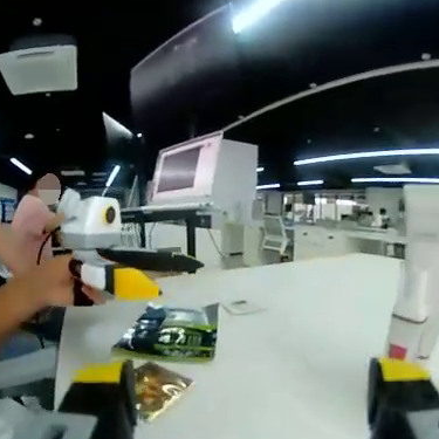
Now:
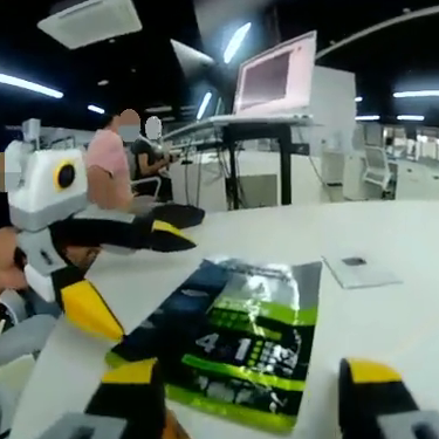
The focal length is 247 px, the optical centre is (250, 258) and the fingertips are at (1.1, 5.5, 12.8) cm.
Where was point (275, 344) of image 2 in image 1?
[198, 341]
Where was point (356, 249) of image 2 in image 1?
[242, 296]
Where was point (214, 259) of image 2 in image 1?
[154, 305]
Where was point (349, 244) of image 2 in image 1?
[237, 294]
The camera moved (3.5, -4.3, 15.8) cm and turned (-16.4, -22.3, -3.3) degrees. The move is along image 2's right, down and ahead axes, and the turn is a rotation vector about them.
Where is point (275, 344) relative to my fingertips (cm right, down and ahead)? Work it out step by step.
Match in image 1: (198, 341)
Lens distortion: small
Without the rotation = (198, 341) rotated by (16.4, 22.3, 3.3) degrees = (294, 266)
Disparity in y = 266 - 344 = -78 px
Pixels from centre = 266 - 258 = 8 px
Depth = (focal length * move down - pixels from centre * move ahead) / disparity = (247 * (-4.3) - 8 * 15.8) / (-78) = (-1062.1 - 126.4) / (-78) = -1188.5 / (-78) = 15.2 cm
Right of the camera: about 1.6 cm
Down from the camera: about 5.6 cm
From the fingertips = (right, down, depth) - fingertips = (1.6, 5.6, 15.2) - (1.1, 5.5, 12.8) = (0.5, 0.1, 2.4) cm
Between the fingers? no
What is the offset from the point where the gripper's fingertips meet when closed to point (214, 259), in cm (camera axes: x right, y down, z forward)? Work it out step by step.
Match in image 1: (154, 305)
Lens distortion: too large to triangulate
Depth by eye: about 26.1 cm
Right of the camera = (x - centre x) * depth / focal length = (214 - 250) * 26.1 / 247 = -3.8 cm
Down from the camera = (y - centre y) * depth / focal length = (259 - 258) * 26.1 / 247 = 0.1 cm
From the fingertips = (right, down, depth) - fingertips = (-3.8, 0.1, 26.1) - (1.1, 5.5, 12.8) = (-4.9, -5.4, 13.3) cm
Between the fingers? no
